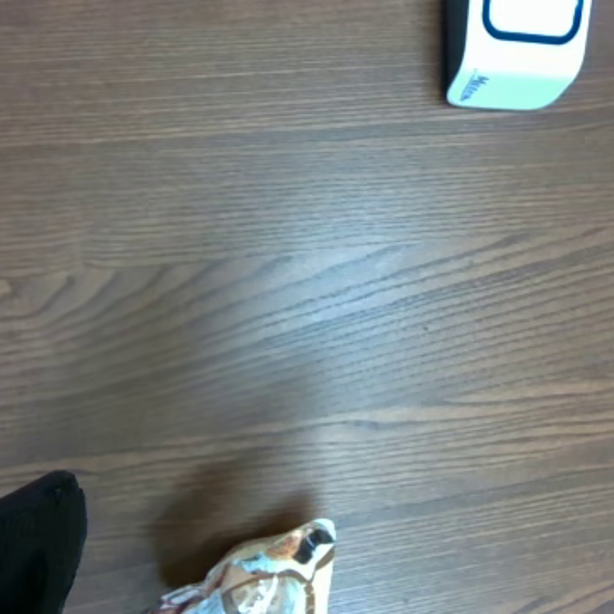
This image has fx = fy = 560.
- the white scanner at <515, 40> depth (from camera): 0.377 meters
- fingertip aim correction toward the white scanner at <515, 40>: right: 0.099 meters, up: 0.072 meters
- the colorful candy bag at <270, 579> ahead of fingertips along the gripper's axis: 0.162 meters
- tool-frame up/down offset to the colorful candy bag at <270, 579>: down: 0.228 meters
